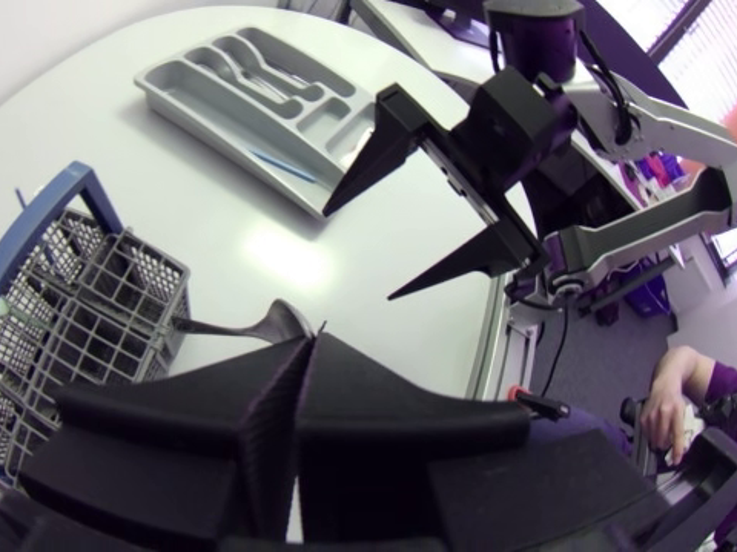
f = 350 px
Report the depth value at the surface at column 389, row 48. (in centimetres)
77.7 centimetres
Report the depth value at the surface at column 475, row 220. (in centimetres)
58.3 centimetres
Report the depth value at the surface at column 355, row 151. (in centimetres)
52.6 centimetres
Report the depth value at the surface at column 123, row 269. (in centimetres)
21.9 centimetres
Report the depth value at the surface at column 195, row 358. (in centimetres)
31.5 centimetres
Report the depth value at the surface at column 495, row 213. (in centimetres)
20.6 centimetres
